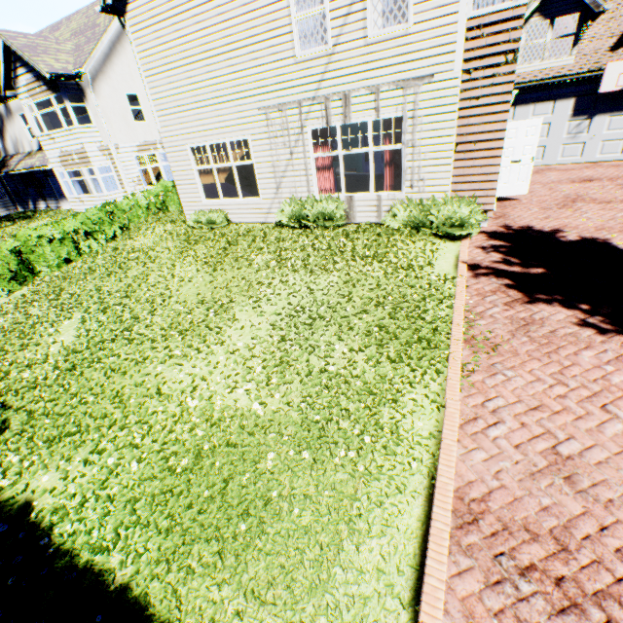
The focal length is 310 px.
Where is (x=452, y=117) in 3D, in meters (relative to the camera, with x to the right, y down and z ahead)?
(3.44, -4.76, 7.63)

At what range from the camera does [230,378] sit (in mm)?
5625

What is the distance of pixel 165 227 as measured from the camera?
13.0 metres

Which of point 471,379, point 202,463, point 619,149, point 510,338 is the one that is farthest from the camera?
point 619,149

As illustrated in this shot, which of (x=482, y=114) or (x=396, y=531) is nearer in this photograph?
(x=396, y=531)

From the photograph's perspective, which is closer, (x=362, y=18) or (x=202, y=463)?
(x=202, y=463)

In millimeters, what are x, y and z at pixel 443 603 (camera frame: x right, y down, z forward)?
(1218, 2693, 2877)

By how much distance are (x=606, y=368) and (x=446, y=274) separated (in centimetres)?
328

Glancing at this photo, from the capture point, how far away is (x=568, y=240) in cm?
761

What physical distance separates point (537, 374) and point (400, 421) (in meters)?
2.21

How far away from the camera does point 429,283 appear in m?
6.87

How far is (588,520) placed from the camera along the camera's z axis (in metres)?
3.17

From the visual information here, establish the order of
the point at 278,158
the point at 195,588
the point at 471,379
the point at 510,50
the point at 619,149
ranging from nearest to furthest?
the point at 195,588 < the point at 471,379 < the point at 510,50 < the point at 278,158 < the point at 619,149

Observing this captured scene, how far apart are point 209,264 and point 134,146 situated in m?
15.3

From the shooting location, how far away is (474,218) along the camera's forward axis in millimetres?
7977

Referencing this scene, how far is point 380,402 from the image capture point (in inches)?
183

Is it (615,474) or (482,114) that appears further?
(482,114)

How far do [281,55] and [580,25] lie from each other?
513 inches

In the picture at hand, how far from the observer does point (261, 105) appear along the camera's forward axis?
9523 mm

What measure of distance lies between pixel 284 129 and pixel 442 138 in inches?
182

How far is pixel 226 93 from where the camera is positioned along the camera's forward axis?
32.2 feet

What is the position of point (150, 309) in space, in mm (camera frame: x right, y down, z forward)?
(-4170, -63, 8062)

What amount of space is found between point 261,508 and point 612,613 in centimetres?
336
